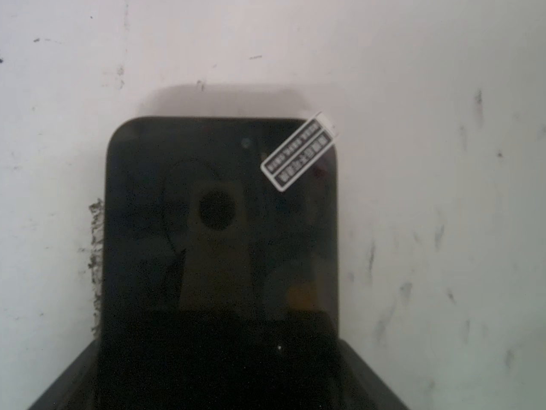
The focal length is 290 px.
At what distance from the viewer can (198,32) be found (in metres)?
0.095

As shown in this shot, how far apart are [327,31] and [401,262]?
0.252 feet

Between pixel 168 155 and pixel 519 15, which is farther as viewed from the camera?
pixel 519 15

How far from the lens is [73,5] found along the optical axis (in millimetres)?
86

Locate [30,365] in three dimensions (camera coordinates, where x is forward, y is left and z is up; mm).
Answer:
(77, 73, -46)

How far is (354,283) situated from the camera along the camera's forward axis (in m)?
0.099

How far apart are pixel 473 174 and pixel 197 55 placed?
100 mm

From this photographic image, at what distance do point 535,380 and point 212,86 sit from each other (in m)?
0.133

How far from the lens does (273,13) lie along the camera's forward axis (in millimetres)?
101

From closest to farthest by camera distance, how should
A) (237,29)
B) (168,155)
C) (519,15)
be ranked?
(168,155) < (237,29) < (519,15)

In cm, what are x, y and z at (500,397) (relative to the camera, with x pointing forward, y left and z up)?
(10.6, -6.7, -5.5)

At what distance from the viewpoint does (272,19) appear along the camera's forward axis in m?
0.100

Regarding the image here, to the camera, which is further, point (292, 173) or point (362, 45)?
point (362, 45)

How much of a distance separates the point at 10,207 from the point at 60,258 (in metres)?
0.023

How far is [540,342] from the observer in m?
0.110

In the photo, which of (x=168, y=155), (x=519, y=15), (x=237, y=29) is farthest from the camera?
(x=519, y=15)

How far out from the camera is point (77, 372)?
2.81 inches

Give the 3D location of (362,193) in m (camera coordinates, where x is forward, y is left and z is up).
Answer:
(0.102, -0.028, 0.004)

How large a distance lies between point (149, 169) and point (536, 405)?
135 mm

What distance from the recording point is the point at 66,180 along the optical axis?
83 mm

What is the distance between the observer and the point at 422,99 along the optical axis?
0.358 feet

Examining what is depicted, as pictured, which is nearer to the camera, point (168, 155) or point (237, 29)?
point (168, 155)
